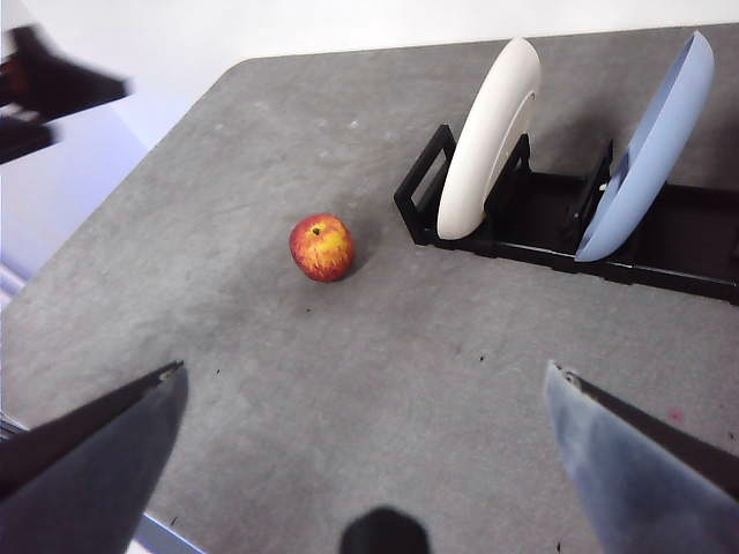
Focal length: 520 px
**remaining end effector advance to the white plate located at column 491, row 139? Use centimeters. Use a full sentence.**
The white plate located at column 491, row 139 lies ahead of the gripper tips, along the gripper axis, by 31.8 centimeters.

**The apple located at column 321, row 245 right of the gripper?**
No.

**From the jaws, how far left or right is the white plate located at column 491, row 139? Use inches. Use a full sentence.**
The TCP must translate sideways to align with the white plate located at column 491, row 139, by 3.6 inches to the right.

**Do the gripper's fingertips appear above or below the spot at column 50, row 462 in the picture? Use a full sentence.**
The gripper's fingertips appear above the spot at column 50, row 462 in the picture.

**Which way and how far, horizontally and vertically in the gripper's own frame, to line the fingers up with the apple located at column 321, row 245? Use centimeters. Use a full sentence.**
To line the gripper up with the apple located at column 321, row 245 in its own frame, it should move 6.1 centimeters to the left and 10.2 centimeters down.

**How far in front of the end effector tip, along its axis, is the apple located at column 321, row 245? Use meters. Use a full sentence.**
The forward offset of the apple located at column 321, row 245 from the gripper's fingertips along the tool axis is 0.425 meters.

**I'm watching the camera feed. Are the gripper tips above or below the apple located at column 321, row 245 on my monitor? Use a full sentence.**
In the image, the gripper tips are below the apple located at column 321, row 245.

